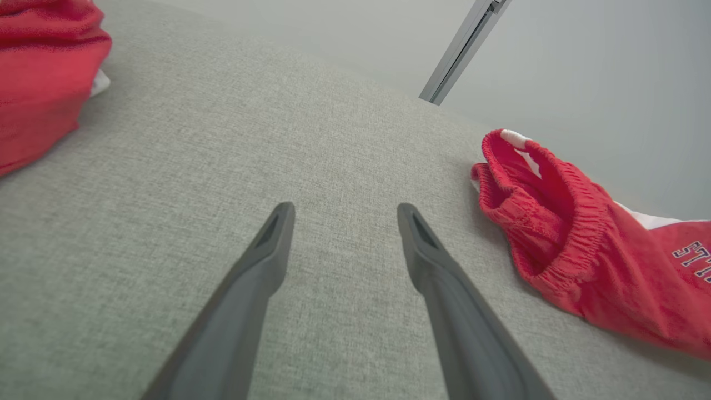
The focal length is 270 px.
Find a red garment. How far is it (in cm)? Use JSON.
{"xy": [623, 273], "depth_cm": 15.2}
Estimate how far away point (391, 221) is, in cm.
17.2
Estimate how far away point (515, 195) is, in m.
0.167
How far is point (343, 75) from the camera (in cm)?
30.9
